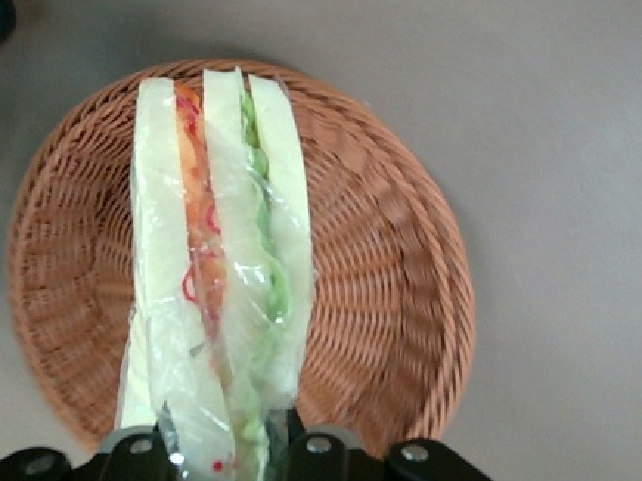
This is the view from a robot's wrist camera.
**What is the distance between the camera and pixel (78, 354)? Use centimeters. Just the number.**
39.1

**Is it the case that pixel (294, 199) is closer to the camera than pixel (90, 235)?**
Yes

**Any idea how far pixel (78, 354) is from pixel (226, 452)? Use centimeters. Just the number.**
31.8

